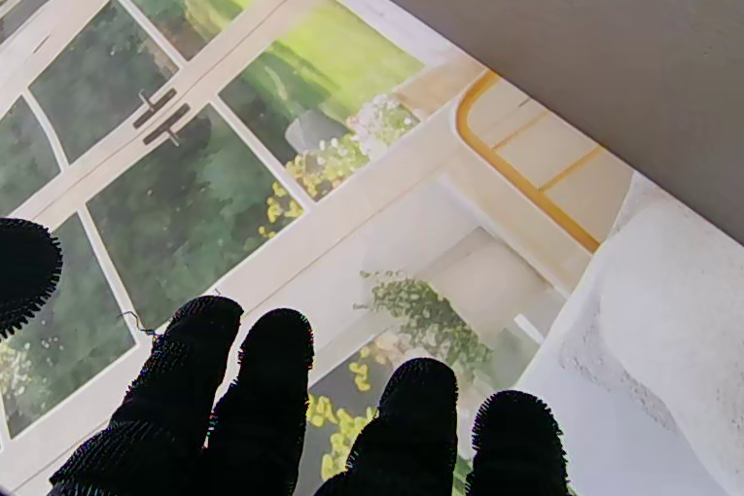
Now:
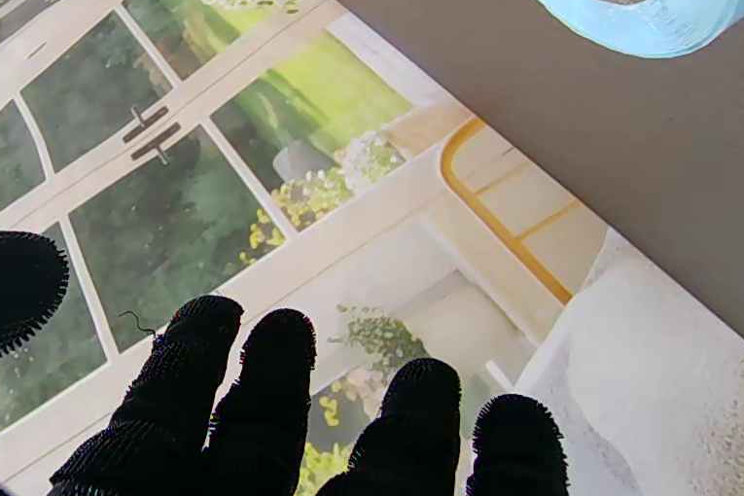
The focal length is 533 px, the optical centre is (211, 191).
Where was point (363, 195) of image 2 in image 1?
[378, 160]
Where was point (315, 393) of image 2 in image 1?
[344, 360]
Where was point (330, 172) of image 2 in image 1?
[343, 139]
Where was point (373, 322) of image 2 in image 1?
[398, 285]
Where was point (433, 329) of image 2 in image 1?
[459, 287]
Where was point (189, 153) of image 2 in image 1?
[200, 132]
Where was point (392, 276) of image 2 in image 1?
[413, 238]
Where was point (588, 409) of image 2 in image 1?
[623, 356]
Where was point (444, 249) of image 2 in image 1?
[465, 207]
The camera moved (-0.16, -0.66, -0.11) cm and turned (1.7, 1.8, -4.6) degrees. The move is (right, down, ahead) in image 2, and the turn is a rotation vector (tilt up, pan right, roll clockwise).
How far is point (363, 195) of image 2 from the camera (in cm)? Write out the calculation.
In image 1: (378, 160)
Lens distortion: small
With the camera's turn undone = (378, 160) rotated by (-1.7, -1.8, 4.6) degrees = (361, 189)
Parallax in y = 189 - 195 = -6 px, too small to triangulate
Estimated depth ≈ 50.6 cm
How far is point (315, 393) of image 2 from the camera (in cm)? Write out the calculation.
In image 1: (344, 360)
Lens distortion: small
With the camera's turn undone = (344, 360) rotated by (-1.7, -1.8, 4.6) degrees = (313, 386)
Parallax in y = 386 - 393 = -7 px, too small to triangulate
Estimated depth ≈ 43.0 cm
